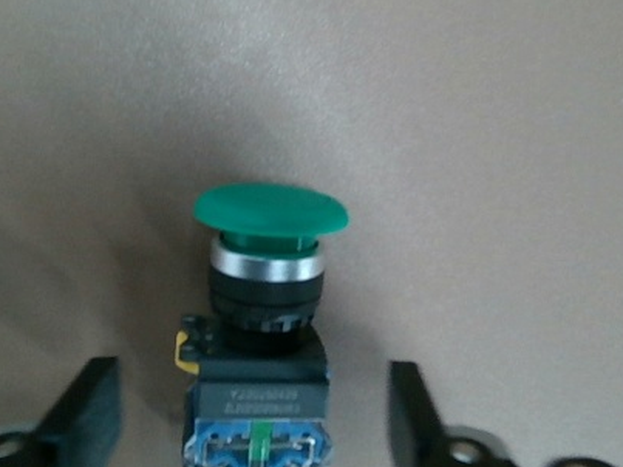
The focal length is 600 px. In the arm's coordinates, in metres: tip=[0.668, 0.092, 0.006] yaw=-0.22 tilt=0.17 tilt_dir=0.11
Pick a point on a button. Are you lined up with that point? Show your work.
Button: at (260, 339)
Going straight down, the gripper lands at: (258, 387)
Offset right in the picture ≈ -0.001 m
Offset up in the picture ≈ 0.019 m
Picture right, in the arm's axes = (cos(yaw), sin(yaw)) = (cos(-0.22), sin(-0.22)) = (0.976, -0.218)
Picture up, in the arm's axes = (-sin(yaw), cos(yaw)) = (0.218, 0.976)
Move = offset right * picture right + offset up * picture up = -0.001 * (0.976, -0.218) + 0.019 * (0.218, 0.976) = (0.003, 0.019) m
Target = tip + move = (0.668, 0.092) + (0.003, 0.019) = (0.671, 0.111) m
Distance to move = sqrt(0.003^2 + 0.019^2) = 0.019 m
Lined up (within 0.02 m)? 0.019 < 0.02, so yes
